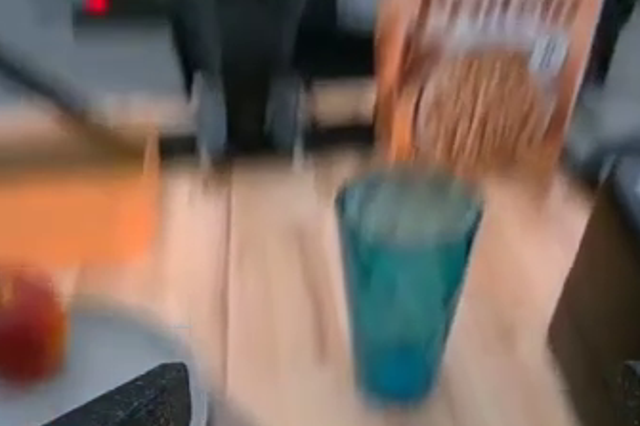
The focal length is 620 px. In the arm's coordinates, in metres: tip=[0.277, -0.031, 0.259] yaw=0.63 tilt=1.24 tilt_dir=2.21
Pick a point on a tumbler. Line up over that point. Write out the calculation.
Tumbler: pixel (405, 285)
Where the gripper would land: below the picture
Gap right in the picture ≈ 0.021 m
Gap up in the picture ≈ 0.217 m
Picture right, in the arm's axes = (cos(yaw), sin(yaw)) = (cos(0.63), sin(0.63)) = (0.808, 0.589)
Picture up, in the arm's axes = (-sin(yaw), cos(yaw)) = (-0.589, 0.808)
Move = gap right × picture right + gap up × picture up = 0.021 × (0.808, 0.589) + 0.217 × (-0.589, 0.808) = (-0.111, 0.188) m
Goal = tip + move = (0.277, -0.031) + (-0.111, 0.188) = (0.166, 0.157) m
Length of the move = √((-0.111)² + 0.188²) = 0.218 m
Lined up already (within 0.02 m)? 0.218 ≥ 0.02, so no
